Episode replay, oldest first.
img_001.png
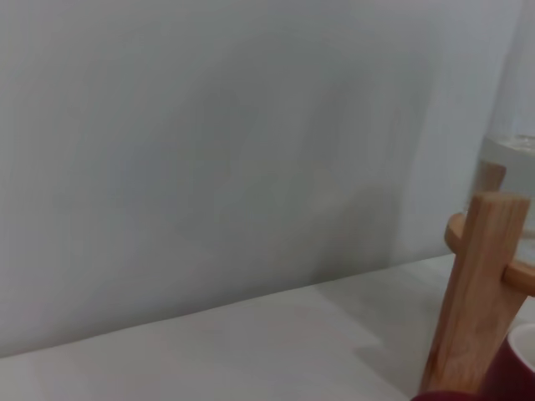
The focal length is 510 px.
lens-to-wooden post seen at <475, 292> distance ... 11.7 inches
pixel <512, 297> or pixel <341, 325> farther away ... Pixel <341, 325>
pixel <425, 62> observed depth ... 18.0 inches
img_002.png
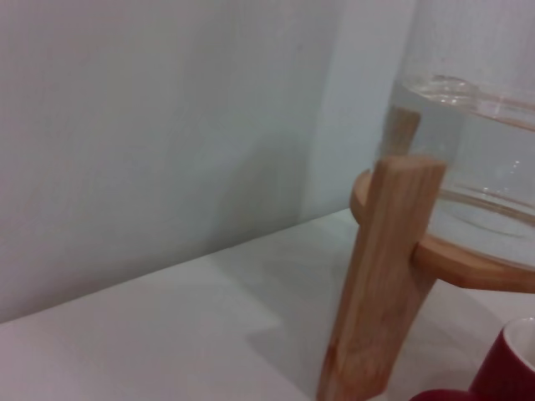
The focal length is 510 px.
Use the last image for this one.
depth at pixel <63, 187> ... 11.8 inches
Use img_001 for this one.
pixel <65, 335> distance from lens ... 13.5 inches
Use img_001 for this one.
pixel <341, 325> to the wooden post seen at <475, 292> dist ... 5.1 inches
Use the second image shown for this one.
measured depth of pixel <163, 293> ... 13.5 inches
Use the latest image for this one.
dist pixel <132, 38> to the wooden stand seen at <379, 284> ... 7.5 inches
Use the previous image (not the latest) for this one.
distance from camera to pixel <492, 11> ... 19.1 inches
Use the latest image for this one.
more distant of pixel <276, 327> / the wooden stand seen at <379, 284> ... Pixel <276, 327>
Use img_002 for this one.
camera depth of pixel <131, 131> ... 12.4 inches
